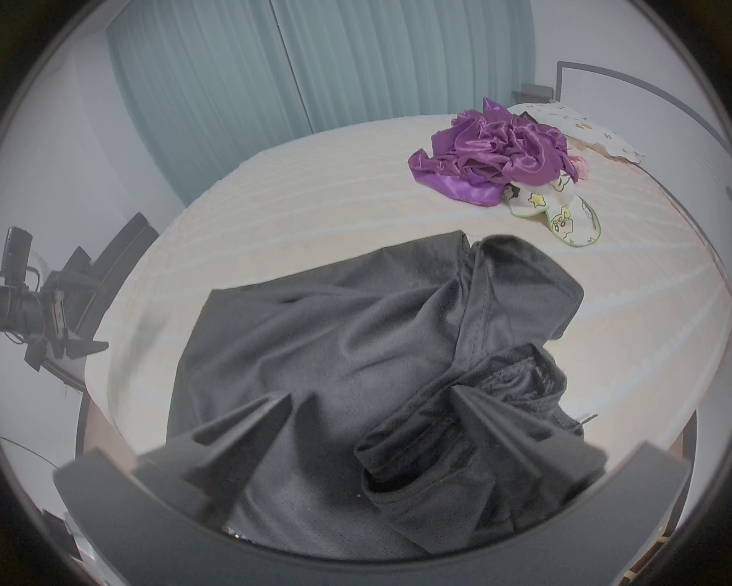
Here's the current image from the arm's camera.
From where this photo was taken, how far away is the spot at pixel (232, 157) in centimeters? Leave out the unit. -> 126.3
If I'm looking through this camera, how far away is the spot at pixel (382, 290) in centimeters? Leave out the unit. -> 16.0
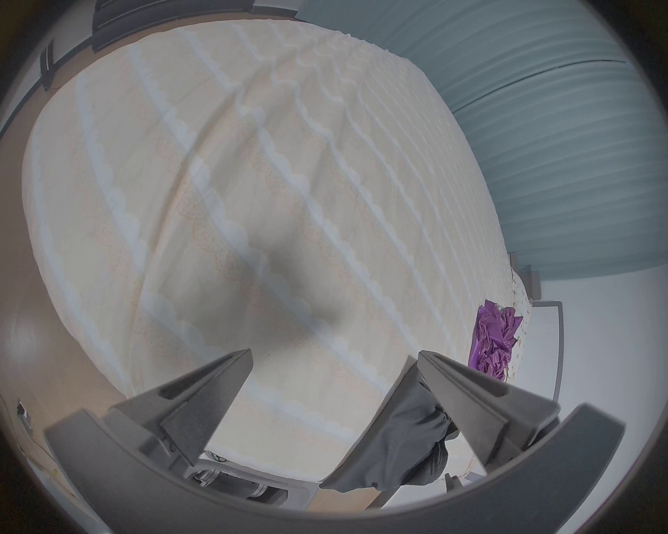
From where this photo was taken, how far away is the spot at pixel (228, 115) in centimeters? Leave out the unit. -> 12.2
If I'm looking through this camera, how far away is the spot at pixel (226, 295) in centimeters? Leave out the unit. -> 12.2
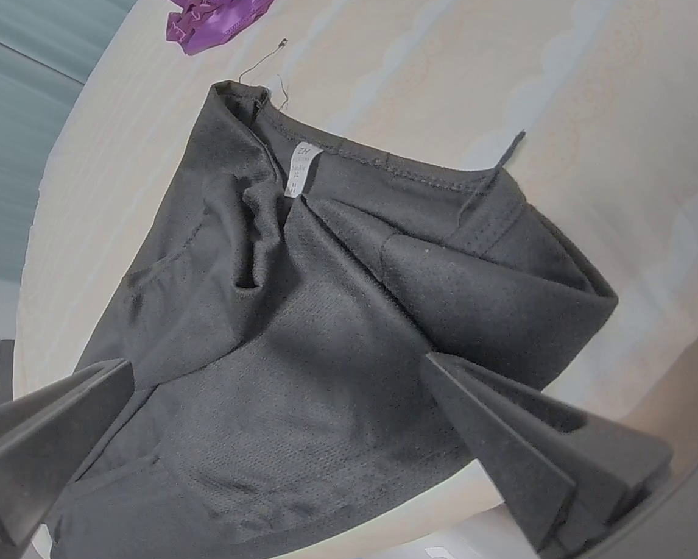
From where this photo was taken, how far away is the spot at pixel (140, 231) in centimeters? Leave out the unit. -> 24.7
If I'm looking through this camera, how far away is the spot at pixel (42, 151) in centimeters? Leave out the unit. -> 104.6
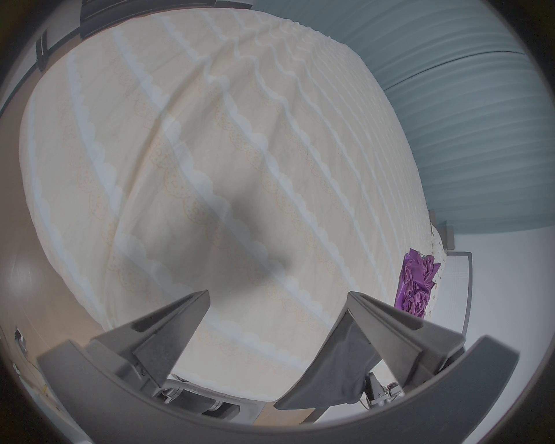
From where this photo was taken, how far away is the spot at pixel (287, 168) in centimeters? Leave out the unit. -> 17.0
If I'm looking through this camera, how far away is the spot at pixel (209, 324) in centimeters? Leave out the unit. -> 11.3
